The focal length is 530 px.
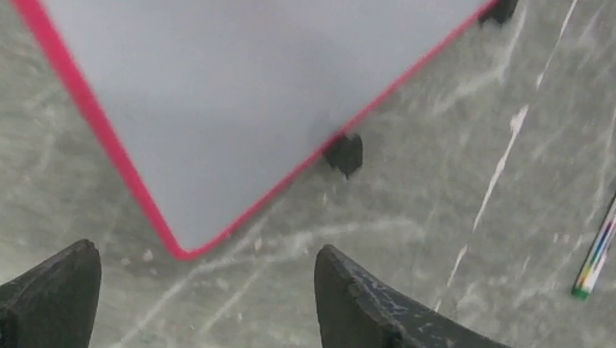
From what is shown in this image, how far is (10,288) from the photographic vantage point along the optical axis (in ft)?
0.320

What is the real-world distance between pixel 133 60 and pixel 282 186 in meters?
0.159

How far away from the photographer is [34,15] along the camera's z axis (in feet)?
0.392

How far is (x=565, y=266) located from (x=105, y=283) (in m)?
0.335

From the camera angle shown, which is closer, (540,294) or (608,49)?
(540,294)

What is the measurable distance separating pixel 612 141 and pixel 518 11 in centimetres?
12.9

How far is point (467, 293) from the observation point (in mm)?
385

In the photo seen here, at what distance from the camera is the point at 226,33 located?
0.180m

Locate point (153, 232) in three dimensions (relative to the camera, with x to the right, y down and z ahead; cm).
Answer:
(-8.9, 3.4, 29.4)

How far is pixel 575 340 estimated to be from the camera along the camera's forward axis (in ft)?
1.394

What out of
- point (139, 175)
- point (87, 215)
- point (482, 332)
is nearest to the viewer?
point (139, 175)

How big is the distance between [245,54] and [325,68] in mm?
65

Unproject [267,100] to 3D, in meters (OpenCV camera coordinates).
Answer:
(-0.019, -0.032, 0.231)

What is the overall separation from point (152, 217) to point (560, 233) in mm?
325

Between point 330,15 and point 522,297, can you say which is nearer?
point 330,15

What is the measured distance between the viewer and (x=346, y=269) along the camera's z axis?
0.121 m

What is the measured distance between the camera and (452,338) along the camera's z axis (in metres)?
0.087

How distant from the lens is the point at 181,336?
0.299 meters

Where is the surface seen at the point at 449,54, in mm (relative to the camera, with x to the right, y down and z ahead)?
(95, -82, 385)

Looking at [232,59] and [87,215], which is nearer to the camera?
[232,59]

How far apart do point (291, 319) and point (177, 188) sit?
0.146 m

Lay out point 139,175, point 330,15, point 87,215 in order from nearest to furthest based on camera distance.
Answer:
point 139,175, point 330,15, point 87,215

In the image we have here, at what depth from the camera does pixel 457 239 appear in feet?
1.256
